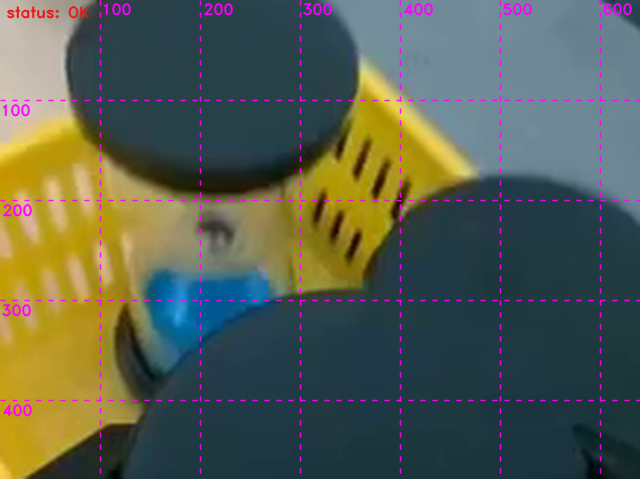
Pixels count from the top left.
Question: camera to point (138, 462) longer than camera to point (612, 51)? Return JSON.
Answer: {"answer": false}

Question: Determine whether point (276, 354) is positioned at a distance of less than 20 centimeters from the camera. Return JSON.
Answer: {"answer": true}

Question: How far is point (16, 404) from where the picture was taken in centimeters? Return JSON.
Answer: {"answer_cm": 21.4}

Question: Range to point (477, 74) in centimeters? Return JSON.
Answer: {"answer_cm": 145.8}

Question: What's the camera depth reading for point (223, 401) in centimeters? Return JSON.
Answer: {"answer_cm": 9.2}

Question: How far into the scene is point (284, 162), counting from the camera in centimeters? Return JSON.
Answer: {"answer_cm": 14.0}

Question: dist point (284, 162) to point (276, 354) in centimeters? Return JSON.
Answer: {"answer_cm": 5.1}

